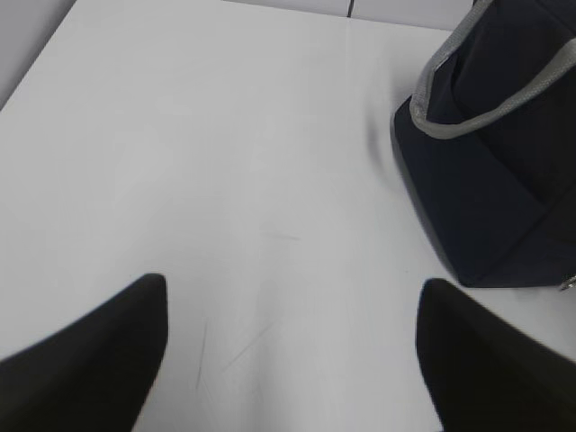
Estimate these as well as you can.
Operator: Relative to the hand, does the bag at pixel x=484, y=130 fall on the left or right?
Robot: Right.
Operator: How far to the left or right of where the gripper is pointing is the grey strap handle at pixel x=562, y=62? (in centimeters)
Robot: 18.3 cm right.
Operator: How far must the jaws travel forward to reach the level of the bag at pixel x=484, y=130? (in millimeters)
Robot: Roughly 263 mm.
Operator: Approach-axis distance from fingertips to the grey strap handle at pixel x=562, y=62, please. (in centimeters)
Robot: Roughly 21.7 cm.
